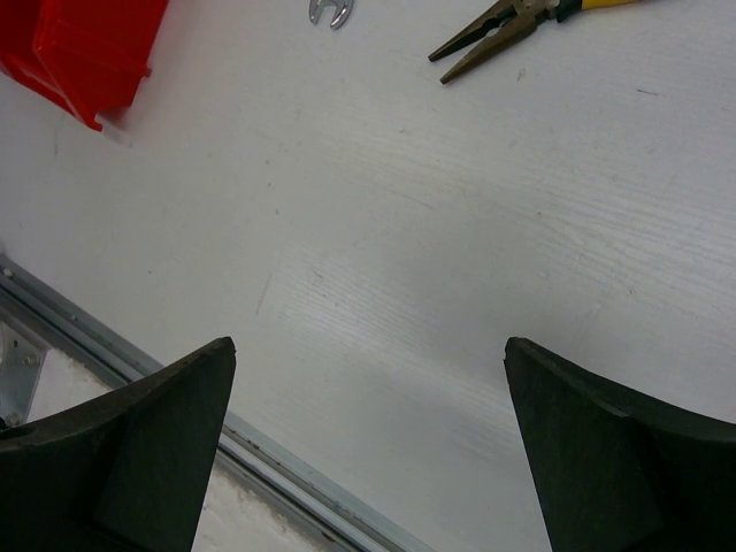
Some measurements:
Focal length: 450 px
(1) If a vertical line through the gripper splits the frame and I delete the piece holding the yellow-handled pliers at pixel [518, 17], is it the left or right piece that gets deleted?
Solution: right
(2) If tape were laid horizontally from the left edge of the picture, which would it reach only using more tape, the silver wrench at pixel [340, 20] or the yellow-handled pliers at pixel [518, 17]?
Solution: the yellow-handled pliers
